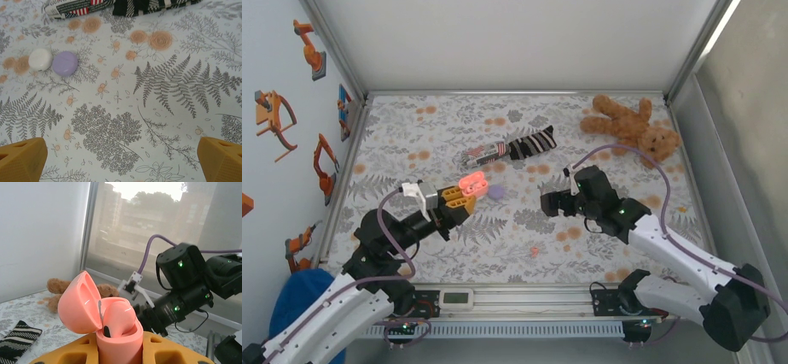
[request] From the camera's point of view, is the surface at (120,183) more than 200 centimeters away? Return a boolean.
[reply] False
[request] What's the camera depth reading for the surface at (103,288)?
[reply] About 74 centimeters.
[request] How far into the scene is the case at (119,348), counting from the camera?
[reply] Maybe 7 centimeters.
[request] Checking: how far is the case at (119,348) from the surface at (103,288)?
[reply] It comes to 68 centimeters.
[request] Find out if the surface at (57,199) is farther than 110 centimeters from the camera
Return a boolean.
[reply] False
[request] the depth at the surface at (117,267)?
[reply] It's 99 centimeters away.
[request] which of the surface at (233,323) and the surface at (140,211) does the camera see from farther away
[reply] The more distant is the surface at (140,211).
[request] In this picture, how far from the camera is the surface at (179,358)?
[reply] About 6 centimeters.
